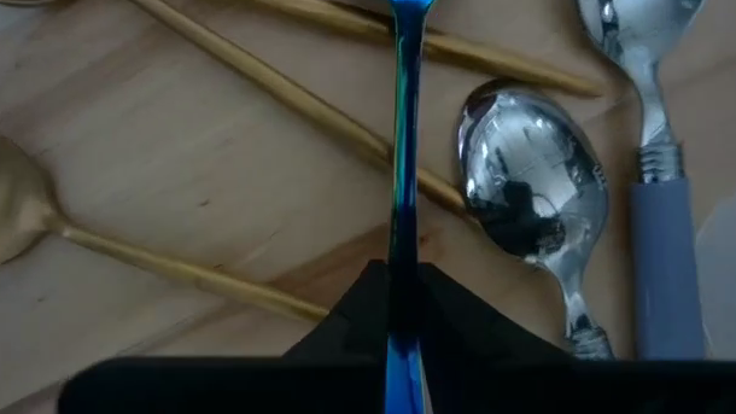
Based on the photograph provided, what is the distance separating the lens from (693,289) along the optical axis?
105mm

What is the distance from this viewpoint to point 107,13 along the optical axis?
10.1 cm

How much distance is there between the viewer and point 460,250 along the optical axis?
0.109 m

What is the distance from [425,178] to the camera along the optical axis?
0.345 feet

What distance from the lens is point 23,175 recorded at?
99mm

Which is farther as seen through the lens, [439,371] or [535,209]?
[535,209]

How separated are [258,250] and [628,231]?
0.104 metres

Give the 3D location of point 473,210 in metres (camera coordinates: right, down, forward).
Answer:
(0.028, 0.001, 0.104)

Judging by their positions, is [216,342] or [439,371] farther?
[216,342]

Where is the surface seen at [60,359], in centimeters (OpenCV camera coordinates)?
(-8.6, 4.3, 10.8)

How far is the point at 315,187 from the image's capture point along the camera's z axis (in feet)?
0.350

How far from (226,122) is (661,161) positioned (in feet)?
0.383

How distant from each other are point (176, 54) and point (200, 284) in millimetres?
61

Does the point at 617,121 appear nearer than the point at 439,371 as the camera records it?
No

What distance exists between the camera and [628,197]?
108 millimetres

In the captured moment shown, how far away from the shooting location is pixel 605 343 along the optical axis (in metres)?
0.107

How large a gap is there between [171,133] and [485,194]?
0.279ft

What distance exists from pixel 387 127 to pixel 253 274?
0.180 feet

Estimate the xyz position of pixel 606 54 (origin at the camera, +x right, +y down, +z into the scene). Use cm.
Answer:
(6.4, -4.1, 10.4)

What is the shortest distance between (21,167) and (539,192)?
0.134 metres

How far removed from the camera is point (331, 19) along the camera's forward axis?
102 millimetres
